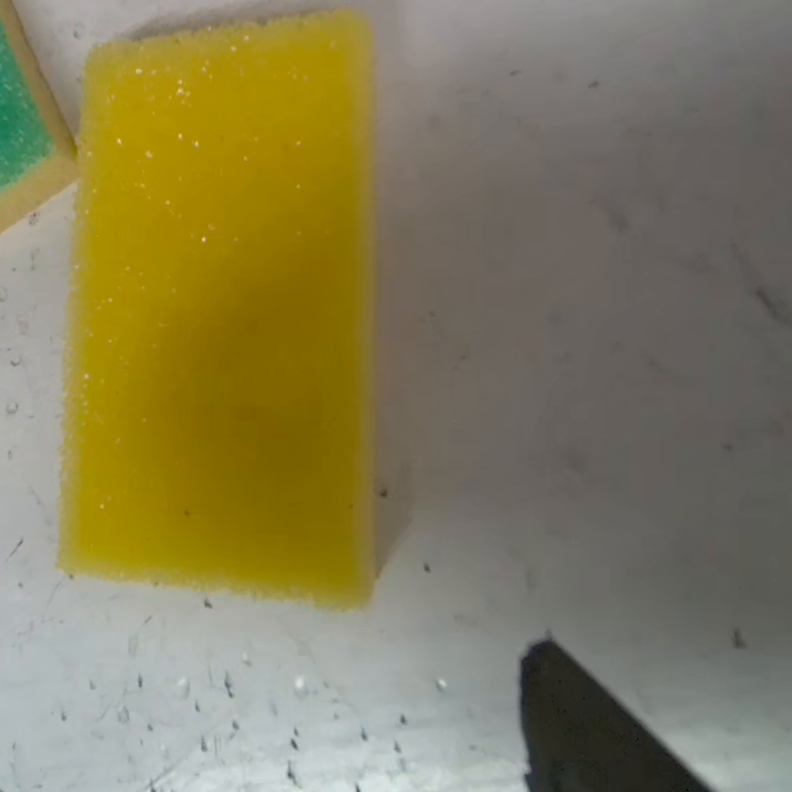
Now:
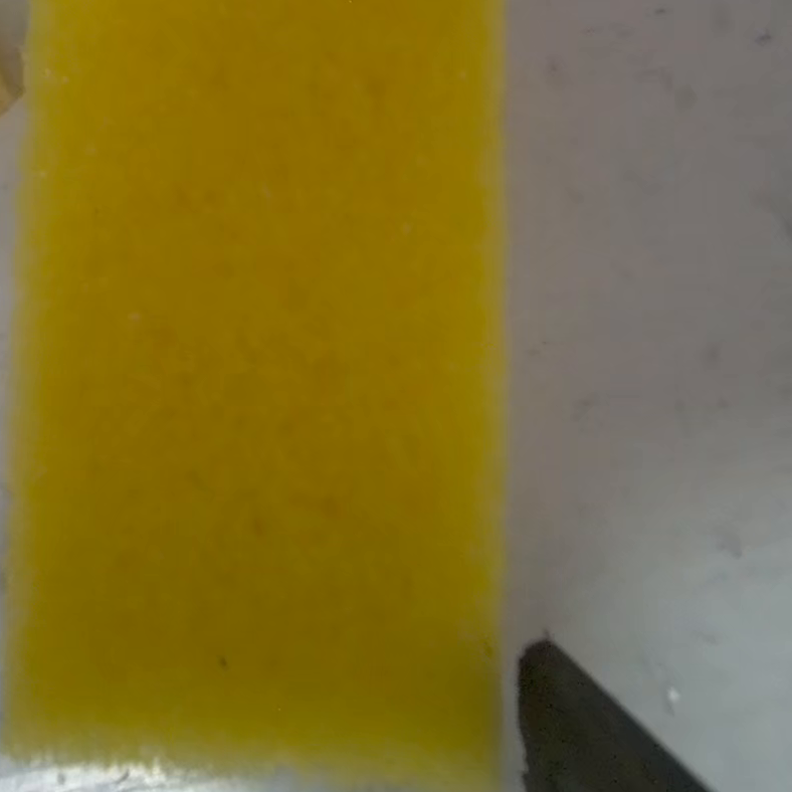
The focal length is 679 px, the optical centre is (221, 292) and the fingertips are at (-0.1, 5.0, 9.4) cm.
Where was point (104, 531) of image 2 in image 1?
[119, 428]
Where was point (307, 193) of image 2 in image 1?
[240, 214]
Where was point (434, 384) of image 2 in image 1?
[320, 332]
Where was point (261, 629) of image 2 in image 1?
[213, 493]
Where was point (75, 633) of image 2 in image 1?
[102, 494]
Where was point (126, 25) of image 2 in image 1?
[134, 118]
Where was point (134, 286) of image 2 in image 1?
[137, 278]
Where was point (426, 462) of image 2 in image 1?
[314, 383]
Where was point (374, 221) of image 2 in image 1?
[282, 229]
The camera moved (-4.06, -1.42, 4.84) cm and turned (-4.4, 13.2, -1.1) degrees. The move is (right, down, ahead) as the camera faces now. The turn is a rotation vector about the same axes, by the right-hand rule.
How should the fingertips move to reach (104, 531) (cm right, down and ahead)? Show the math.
In image 1: (119, 428)
Lens distortion: small
With the camera's turn undone = (119, 428) rotated by (4.4, -13.2, 1.1) degrees = (-50, 378)
Disparity in x = -50 - 104 = -154 px
Pixels from centre = -50 - 221 = -271 px
Depth = (focal length * move right - pixels from centre * move ahead) / disparity = (679 * (-4.06) - (-271) * 4.84) / (-154) = (-2756.74 - (-1311.64)) / (-154) = -1445.1 / (-154) = 9.4 cm
Right of the camera ≈ -1.6 cm
Down from the camera ≈ 3.1 cm
Offset = (right, down, depth) - fingertips = (-1.6, 3.1, 9.4) - (-0.1, 5.0, 9.4) = (-1.5, -1.9, 0.0) cm
Between the fingers? maybe
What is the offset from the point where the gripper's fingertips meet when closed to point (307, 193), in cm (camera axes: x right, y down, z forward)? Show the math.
In image 1: (240, 214)
Lens distortion: small
With the camera's turn undone = (240, 214) rotated by (4.4, -13.2, 1.1) degrees = (83, 157)
Disparity in x = 83 - 307 = -224 px
Pixels from centre = 83 - 221 = -138 px
Depth = (focal length * move right - pixels from centre * move ahead) / disparity = (679 * (-4.06) - (-138) * 4.84) / (-224) = (-2756.74 - (-667.92)) / (-224) = -2088.82 / (-224) = 9.3 cm
Right of the camera = (x - centre x) * depth / focal length = (307 - 221) * 9.3 / 679 = 1.2 cm
Down from the camera = (y - centre y) * depth / focal length = (193 - 292) * 9.3 / 679 = -1.4 cm
Offset = (right, down, depth) - fingertips = (1.2, -1.4, 9.3) - (-0.1, 5.0, 9.4) = (1.3, -6.4, -0.1) cm
Between the fingers? no
